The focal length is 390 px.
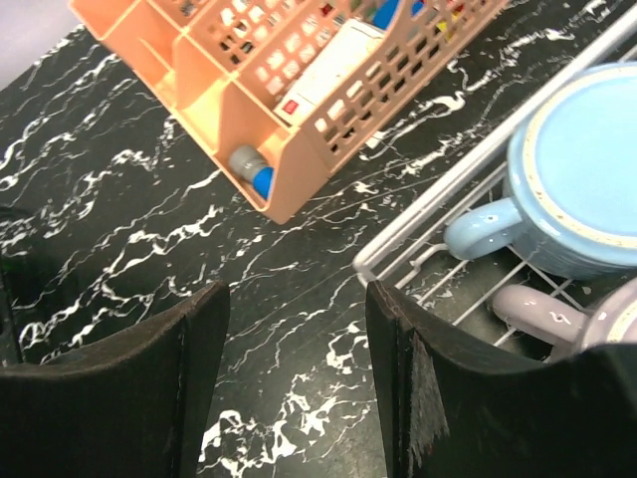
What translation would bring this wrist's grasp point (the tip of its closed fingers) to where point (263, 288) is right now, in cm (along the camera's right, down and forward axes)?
(-4.4, 2.5, 21.3)

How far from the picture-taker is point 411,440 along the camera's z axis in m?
0.086

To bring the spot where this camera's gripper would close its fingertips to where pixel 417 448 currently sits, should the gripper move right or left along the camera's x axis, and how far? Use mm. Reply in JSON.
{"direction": "right", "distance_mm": 29}

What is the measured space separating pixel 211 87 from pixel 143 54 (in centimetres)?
8.5

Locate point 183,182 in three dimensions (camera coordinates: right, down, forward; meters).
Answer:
(-0.146, -0.065, 0.422)

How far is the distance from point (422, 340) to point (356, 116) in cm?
27.5

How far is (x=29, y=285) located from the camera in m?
0.457

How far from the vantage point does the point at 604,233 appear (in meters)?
0.175

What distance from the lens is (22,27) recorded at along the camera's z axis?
1.822ft

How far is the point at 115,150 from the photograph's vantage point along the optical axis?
465 millimetres

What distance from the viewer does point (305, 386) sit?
329 millimetres

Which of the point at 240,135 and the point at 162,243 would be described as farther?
the point at 162,243

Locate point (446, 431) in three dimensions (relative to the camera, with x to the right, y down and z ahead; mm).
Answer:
(21, 32, 65)

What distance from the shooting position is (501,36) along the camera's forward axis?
1.147 feet

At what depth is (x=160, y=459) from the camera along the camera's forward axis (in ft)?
0.263

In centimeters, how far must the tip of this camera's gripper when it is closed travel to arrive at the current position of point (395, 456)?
6.8

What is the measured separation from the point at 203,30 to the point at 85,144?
23.8cm

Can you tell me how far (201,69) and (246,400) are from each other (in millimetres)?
313

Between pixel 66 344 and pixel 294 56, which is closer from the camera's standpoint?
pixel 294 56

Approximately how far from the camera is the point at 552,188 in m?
0.185

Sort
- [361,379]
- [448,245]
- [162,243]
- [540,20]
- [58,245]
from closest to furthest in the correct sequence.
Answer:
1. [448,245]
2. [361,379]
3. [540,20]
4. [162,243]
5. [58,245]

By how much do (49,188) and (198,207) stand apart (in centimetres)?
23.1

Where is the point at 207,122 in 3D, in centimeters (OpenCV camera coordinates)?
(-11.4, -12.2, 39.7)

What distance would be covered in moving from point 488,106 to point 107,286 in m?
0.418

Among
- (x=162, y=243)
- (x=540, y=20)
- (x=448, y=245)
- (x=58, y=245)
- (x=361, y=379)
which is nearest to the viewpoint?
(x=448, y=245)

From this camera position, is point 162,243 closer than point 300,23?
No

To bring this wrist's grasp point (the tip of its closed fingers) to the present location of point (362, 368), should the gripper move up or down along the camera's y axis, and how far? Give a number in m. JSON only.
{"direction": "down", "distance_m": 0.086}
